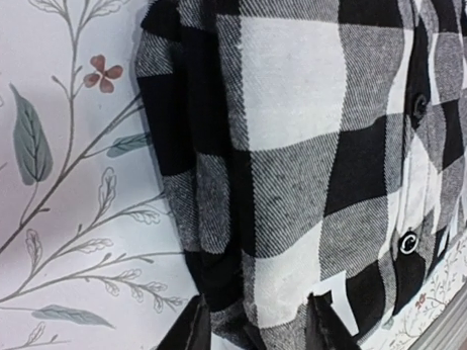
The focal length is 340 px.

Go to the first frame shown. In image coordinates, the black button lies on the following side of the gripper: right.
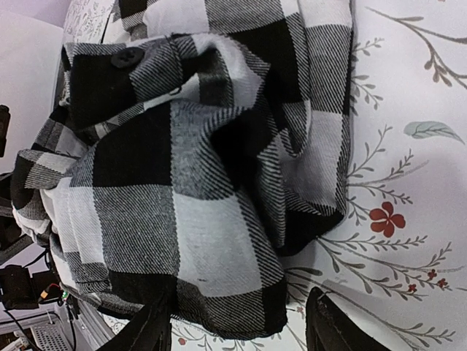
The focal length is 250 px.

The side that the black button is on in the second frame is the left.
